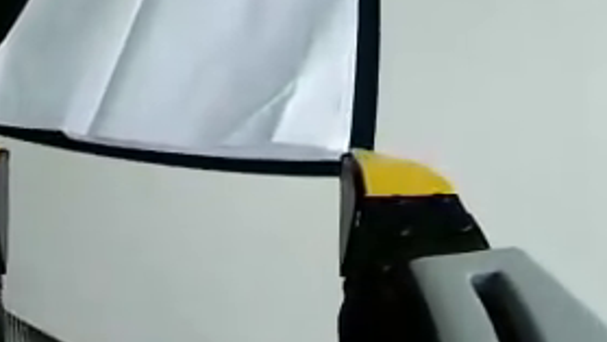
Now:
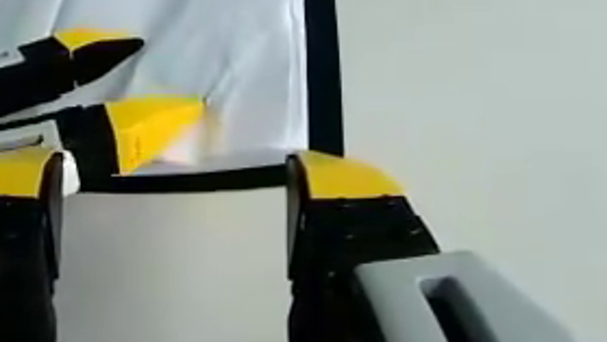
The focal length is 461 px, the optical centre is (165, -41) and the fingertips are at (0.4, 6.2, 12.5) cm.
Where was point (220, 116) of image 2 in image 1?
[281, 116]
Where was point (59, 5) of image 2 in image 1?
[141, 2]
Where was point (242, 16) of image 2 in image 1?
[308, 45]
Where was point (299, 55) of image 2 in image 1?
[350, 79]
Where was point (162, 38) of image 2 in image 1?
[236, 50]
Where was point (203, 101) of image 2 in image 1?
[268, 103]
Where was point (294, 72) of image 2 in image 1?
[346, 92]
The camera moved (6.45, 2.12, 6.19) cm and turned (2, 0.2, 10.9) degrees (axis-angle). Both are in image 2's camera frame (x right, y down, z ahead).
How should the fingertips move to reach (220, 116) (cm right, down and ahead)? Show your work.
Match in image 1: (281, 116)
Lens distortion: too large to triangulate
Depth ≈ 19.4 cm
Right of the camera ≈ 2.4 cm
Down from the camera ≈ 6.9 cm
Offset = (right, down, depth) − fingertips = (2.4, 6.9, 19.4) − (0.4, 6.2, 12.5) = (2.0, 0.7, 6.9) cm
Is that point where the fingertips would close? no
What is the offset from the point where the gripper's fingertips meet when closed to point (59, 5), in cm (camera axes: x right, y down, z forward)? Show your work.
Match in image 1: (141, 2)
Lens distortion: small
Corrected for the turn = (141, 2) rotated by (-2, -0.2, -10.9) degrees = (149, 22)
Disparity in x = 149 − 59 = 90 px
Pixels from centre = 149 − 165 = -16 px
Depth = (focal length × move right − pixels from centre × move ahead) / disparity = (461 × 6.45 − (-16) × 6.19) / 90 = (2973.45 − (-99.04)) / 90 = 3072.49 / 90 = 34.1 cm
Right of the camera ≈ -8.0 cm
Down from the camera ≈ 3.5 cm
Offset = (right, down, depth) − fingertips = (-8.0, 3.5, 34.1) − (0.4, 6.2, 12.5) = (-8.4, -2.7, 21.6) cm
Is that point where the fingertips would close? no
